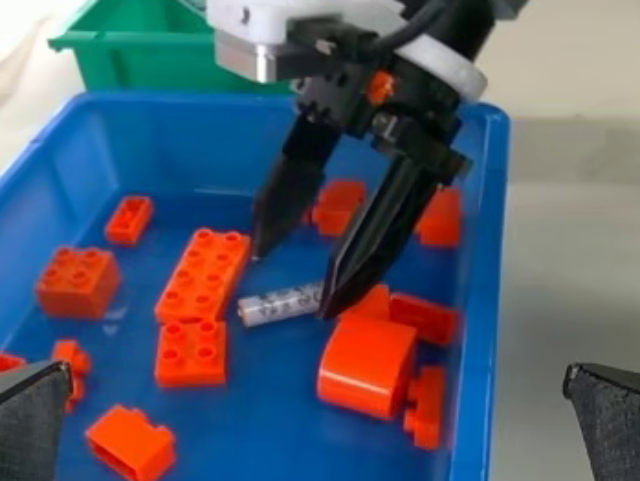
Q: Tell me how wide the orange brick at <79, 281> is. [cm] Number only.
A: 3.7
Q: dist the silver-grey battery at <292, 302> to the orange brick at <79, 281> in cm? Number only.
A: 9.6
